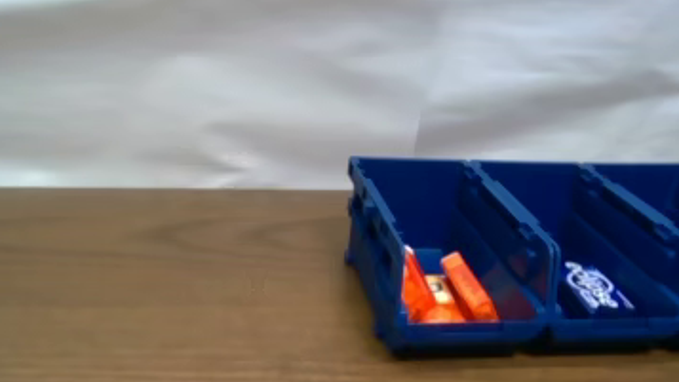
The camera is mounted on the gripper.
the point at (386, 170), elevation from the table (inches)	2.9
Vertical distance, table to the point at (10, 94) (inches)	3.5
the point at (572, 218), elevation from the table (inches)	1.7
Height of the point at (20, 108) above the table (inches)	3.0
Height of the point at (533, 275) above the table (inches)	2.3
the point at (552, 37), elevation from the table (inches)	6.3
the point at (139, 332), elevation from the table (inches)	0.0
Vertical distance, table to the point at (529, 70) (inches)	5.1
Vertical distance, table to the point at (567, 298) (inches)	0.9
